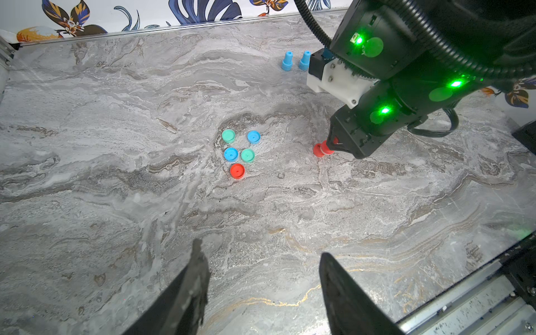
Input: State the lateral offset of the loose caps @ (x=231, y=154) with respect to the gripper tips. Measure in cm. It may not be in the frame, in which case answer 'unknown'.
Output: left by 6.2
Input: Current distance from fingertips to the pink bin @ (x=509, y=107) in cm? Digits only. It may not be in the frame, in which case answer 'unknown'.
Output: unknown
